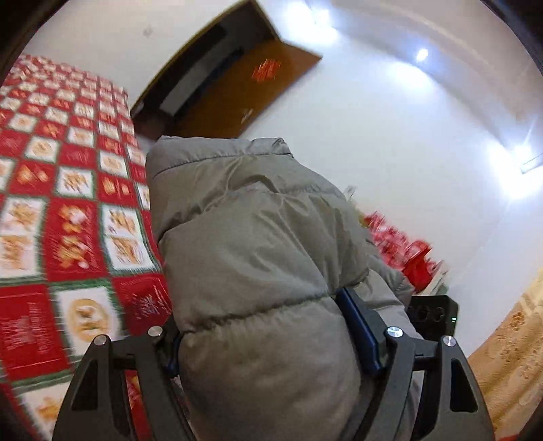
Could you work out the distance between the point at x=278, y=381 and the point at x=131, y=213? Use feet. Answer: approx. 1 ft
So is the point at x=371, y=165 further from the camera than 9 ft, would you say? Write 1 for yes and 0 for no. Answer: 0
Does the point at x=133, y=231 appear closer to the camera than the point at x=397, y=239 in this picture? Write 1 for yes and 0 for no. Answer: 1
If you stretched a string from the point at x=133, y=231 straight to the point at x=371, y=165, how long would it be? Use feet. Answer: approx. 5 ft
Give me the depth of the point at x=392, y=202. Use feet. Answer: approx. 5 ft
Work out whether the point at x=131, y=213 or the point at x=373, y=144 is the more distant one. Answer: the point at x=373, y=144
